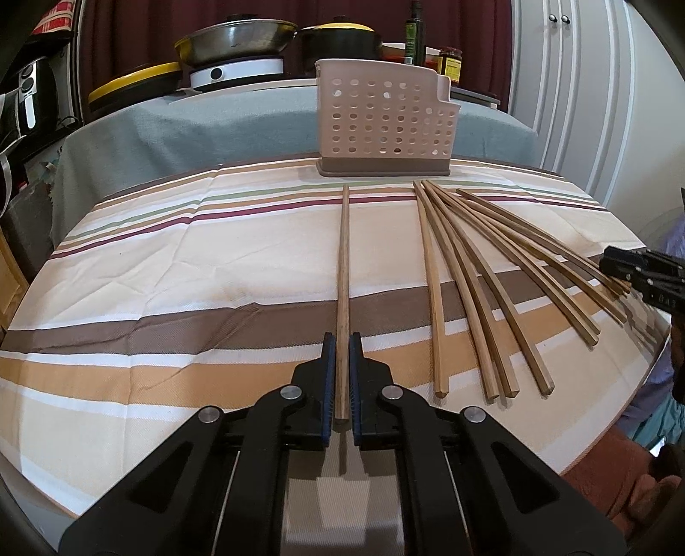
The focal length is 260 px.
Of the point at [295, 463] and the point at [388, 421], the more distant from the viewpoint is the point at [295, 463].
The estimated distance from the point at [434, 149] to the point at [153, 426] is 15.3 inches.
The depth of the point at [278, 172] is 12.6 inches.
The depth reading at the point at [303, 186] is 11.1 inches.
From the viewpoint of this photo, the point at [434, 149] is 12.0 inches away.
